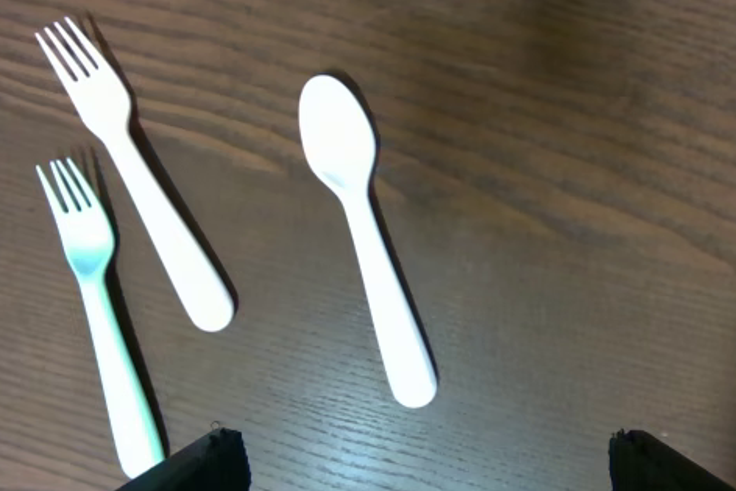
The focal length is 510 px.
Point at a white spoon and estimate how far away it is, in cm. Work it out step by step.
Position in the image: (337, 131)
Opposite edges: (317, 77), (426, 402)
Apparent size = √((426 - 317)² + (402 - 77)²) = 343 px
True size ≈ 16.1 cm
Distance = focal length × true size / apparent size = 510 × 16.1 / 343 = 23.9 cm
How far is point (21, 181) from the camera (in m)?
0.250
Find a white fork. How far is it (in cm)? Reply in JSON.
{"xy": [88, 77], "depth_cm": 24.2}
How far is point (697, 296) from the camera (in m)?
0.242
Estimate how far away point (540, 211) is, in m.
0.242
